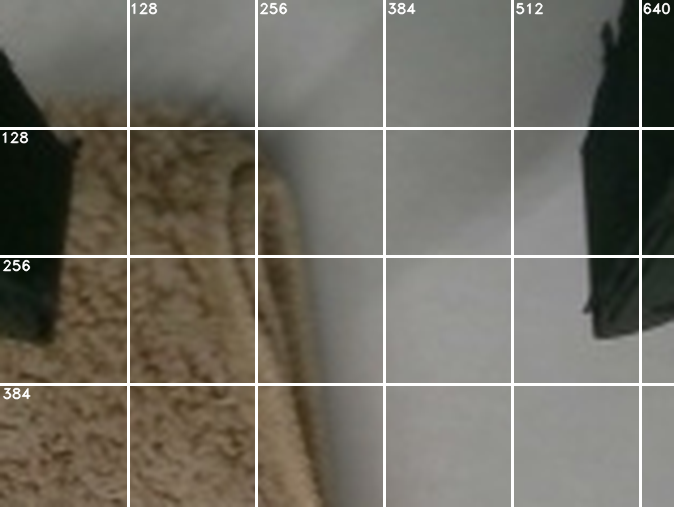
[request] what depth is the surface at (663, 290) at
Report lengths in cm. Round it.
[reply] 9 centimeters
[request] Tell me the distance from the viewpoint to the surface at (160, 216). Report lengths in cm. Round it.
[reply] 12 centimeters
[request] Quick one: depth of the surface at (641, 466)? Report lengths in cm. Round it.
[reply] 14 centimeters
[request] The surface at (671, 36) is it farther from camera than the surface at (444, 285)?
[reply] No
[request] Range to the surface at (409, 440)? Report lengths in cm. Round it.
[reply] 15 centimeters
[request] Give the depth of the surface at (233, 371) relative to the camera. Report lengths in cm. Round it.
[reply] 13 centimeters
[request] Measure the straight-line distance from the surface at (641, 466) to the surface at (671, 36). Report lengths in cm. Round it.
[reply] 9 centimeters
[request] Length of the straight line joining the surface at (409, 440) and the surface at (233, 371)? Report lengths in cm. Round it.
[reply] 4 centimeters
